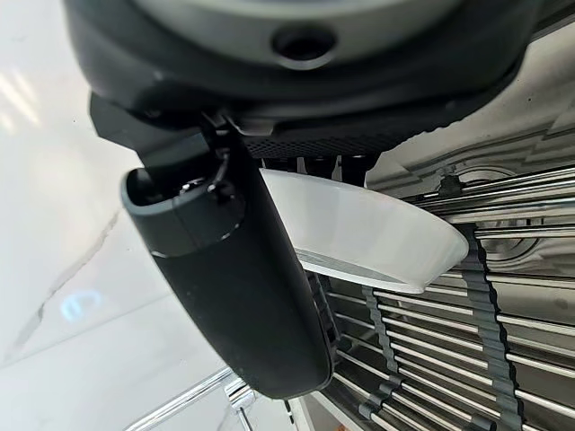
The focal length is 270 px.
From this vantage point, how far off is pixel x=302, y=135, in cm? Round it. 6
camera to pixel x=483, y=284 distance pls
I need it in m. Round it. 0.20
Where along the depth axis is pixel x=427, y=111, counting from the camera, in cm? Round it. 5
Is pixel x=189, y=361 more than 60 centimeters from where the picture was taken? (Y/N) N
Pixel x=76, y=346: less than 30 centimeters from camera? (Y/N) N
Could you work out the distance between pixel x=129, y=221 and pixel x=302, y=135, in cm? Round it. 43
